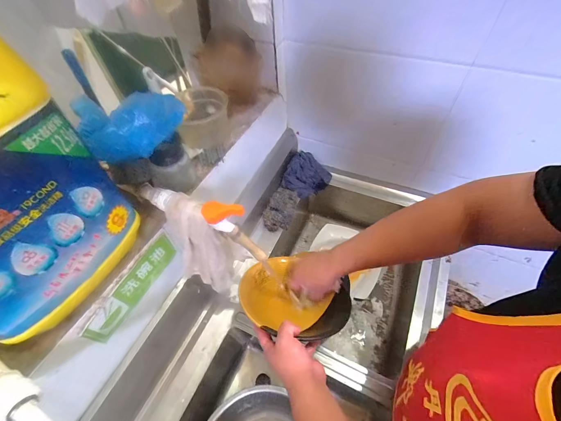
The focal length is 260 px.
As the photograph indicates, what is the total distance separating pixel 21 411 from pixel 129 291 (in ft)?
0.629

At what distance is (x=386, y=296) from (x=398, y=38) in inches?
29.34

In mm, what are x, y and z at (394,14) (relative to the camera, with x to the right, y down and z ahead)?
(193, -332, 441)

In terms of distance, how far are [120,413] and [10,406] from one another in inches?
11.40

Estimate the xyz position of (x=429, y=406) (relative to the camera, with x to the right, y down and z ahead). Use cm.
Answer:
(17.0, 22.3, 29.6)

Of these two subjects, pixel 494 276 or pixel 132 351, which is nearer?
pixel 132 351

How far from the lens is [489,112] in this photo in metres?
0.603

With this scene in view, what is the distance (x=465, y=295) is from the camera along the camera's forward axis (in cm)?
108.1

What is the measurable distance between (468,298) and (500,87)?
87.3cm

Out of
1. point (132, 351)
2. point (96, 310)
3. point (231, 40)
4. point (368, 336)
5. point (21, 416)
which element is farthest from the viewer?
point (368, 336)

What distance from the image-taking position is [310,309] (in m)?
0.537

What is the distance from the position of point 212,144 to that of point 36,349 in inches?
18.13

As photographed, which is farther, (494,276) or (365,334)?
(494,276)

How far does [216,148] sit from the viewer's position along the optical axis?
601mm

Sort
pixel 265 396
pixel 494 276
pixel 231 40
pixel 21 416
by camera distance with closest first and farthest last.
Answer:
1. pixel 21 416
2. pixel 231 40
3. pixel 265 396
4. pixel 494 276

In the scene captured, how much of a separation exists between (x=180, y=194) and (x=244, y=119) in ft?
0.960

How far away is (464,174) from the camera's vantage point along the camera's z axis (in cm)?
74.0

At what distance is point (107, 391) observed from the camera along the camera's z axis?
1.593ft

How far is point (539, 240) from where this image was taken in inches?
13.70

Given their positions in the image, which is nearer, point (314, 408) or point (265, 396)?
point (314, 408)

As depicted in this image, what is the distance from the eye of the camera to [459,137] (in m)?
0.676

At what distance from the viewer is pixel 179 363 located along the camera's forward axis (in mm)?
631

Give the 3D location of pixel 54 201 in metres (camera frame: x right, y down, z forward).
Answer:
(-0.264, -0.010, 0.303)
